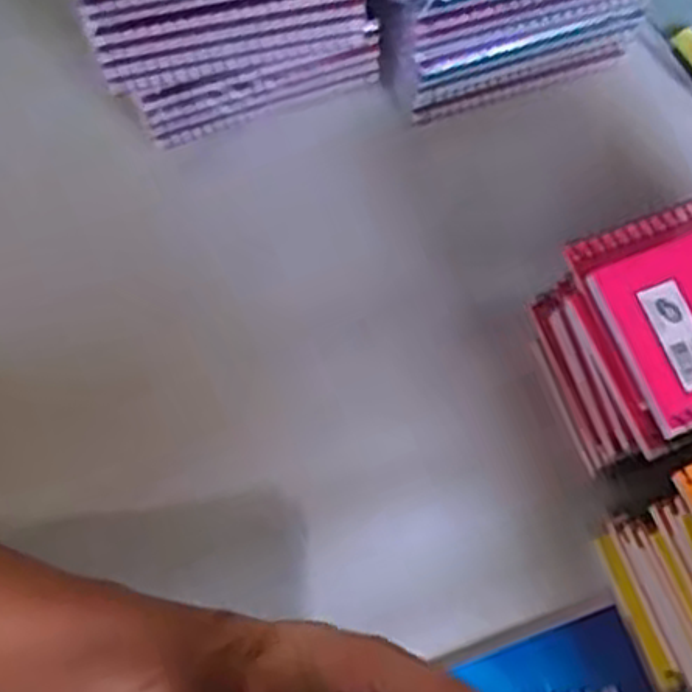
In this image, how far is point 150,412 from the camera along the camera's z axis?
570 mm

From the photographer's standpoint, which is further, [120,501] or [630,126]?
[630,126]

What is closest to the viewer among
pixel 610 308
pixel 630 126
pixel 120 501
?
pixel 610 308

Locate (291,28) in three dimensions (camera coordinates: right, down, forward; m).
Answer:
(-0.026, -0.157, 0.560)

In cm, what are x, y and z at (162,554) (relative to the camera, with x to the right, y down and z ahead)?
(-9.2, 10.6, 54.5)

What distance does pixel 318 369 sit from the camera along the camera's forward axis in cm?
57.7

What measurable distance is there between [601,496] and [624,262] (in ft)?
0.42

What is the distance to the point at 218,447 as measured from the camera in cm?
56.3

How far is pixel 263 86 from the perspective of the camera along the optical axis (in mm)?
604

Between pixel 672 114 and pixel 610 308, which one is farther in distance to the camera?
pixel 672 114

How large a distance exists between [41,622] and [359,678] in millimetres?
119

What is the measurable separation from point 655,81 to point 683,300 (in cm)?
20.8

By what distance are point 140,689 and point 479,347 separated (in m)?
0.27

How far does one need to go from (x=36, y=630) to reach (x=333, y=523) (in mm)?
191

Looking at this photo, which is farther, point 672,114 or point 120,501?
point 672,114

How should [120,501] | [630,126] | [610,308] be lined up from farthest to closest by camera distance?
1. [630,126]
2. [120,501]
3. [610,308]

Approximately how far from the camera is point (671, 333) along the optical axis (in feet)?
1.57

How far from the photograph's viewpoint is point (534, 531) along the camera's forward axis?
21.56 inches

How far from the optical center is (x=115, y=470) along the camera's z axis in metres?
0.56

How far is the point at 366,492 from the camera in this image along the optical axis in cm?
55.8

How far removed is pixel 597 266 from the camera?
1.625 ft

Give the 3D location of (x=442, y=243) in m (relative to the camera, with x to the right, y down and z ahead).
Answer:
(0.054, -0.056, 0.607)

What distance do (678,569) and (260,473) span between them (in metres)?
0.21
